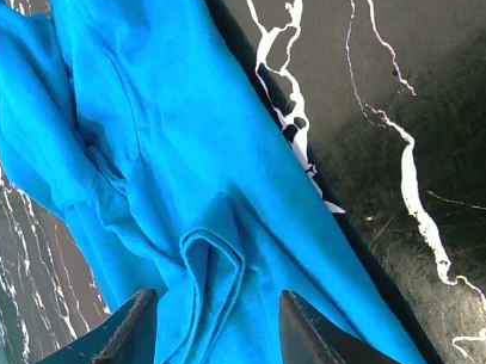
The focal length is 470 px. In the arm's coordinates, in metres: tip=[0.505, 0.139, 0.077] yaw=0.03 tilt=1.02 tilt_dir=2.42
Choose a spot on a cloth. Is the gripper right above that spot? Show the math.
Cloth: pixel (130, 123)
Where the gripper would land: (317, 270)
Offset right in the picture ≈ -0.129 m
Offset up in the picture ≈ 0.055 m
Picture right, in the arm's axes = (cos(yaw), sin(yaw)) = (cos(0.03), sin(0.03)) = (1.000, 0.030)
Picture up, in the arm's axes = (-sin(yaw), cos(yaw)) = (-0.030, 1.000)
Move = offset right × picture right + offset up × picture up = -0.129 × (1.000, 0.030) + 0.055 × (-0.030, 1.000) = (-0.131, 0.051) m
New position = tip + move = (0.505, 0.139) + (-0.131, 0.051) = (0.374, 0.190) m
Distance to move = √((-0.131)² + 0.051²) = 0.141 m
Lined up (within 0.02 m)? 0.141 ≥ 0.02, so no
